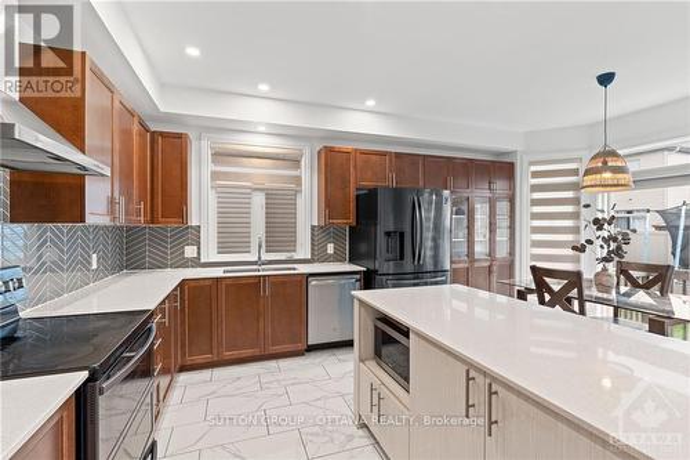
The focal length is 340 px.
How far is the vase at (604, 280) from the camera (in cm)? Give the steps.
Edge pixels: (604, 266), (604, 293)
True size ~ 24.0 cm
Size in the image = 293 - 266 = 27 px
Depth = focal length * true size / size in the image = 340 * 24.0 / 27 = 302.2 cm
